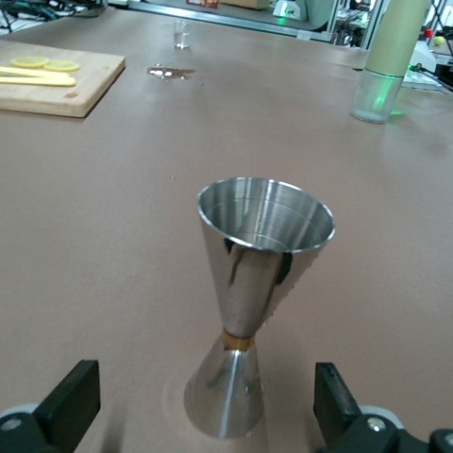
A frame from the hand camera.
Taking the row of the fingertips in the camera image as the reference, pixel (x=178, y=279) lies above it.
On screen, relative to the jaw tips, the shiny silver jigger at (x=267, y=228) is higher.
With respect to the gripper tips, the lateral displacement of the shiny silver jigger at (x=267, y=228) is 2.4 centimetres to the right.
